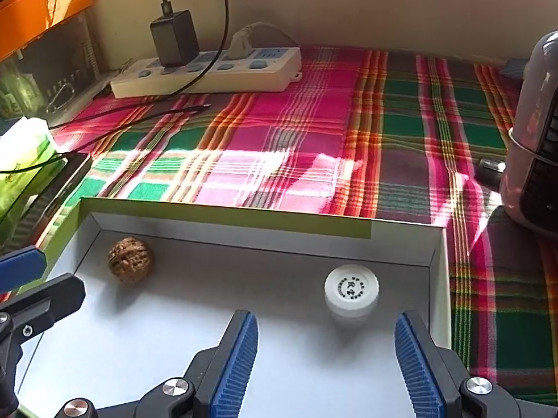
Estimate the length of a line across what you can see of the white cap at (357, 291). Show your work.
Actual size ≈ 2.7 cm
Opposite edges: (326, 302), (379, 284)
Apparent size = √((379 - 326)² + (302 - 284)²) = 56 px
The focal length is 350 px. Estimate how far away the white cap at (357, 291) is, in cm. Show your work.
Distance from the camera = focal length × actual size / apparent size = 350 × 2.7 / 56 = 16.9 cm
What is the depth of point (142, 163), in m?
0.281
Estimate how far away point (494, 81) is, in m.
0.355
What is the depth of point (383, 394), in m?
0.149
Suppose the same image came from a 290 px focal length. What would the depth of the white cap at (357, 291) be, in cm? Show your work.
Distance from the camera = focal length × actual size / apparent size = 290 × 2.7 / 56 = 14.0 cm
